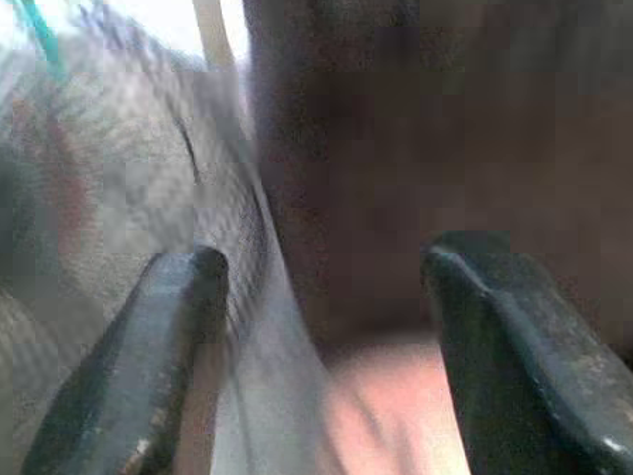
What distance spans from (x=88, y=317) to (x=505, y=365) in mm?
221

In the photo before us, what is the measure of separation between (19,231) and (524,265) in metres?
0.22

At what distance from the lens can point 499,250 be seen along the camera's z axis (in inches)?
3.39

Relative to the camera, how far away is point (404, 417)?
0.916 ft

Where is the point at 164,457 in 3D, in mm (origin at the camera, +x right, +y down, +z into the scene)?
(-15, 22, 56)

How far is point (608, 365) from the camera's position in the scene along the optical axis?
6.3cm

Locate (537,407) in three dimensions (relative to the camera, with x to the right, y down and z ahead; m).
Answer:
(0.023, 0.018, 0.062)

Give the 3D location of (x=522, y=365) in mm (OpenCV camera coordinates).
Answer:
(23, 14, 65)

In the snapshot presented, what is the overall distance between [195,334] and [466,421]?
0.04 meters

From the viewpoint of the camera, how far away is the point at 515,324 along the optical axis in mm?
68

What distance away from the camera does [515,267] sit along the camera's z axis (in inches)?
3.13

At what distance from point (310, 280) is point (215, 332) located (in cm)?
20.3

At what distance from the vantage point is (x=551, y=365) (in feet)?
0.20

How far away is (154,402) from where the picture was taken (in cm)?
5.8

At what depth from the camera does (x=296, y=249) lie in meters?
0.27

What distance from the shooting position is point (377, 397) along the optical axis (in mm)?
288
